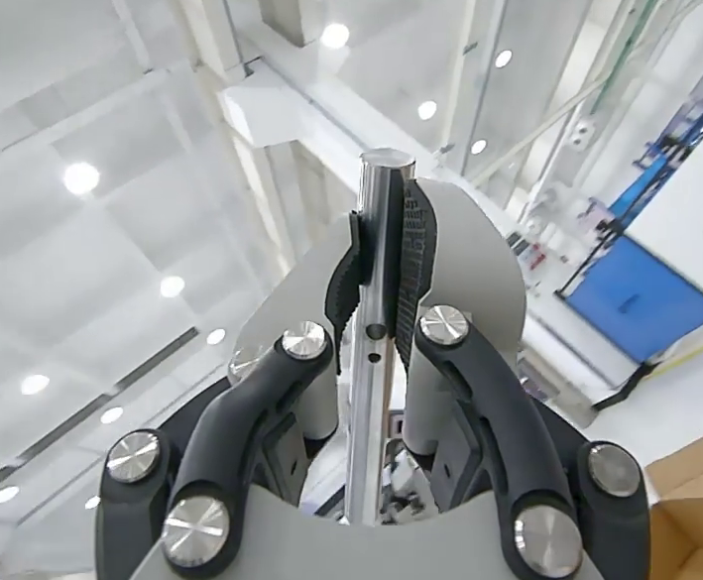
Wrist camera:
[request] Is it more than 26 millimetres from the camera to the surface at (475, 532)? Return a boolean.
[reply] True
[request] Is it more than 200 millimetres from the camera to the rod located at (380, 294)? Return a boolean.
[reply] False
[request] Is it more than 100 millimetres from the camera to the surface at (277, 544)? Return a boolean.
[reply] False
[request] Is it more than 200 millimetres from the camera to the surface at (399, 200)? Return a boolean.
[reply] False
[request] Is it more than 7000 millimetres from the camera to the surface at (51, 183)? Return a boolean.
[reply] False
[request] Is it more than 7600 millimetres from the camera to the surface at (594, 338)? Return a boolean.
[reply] False
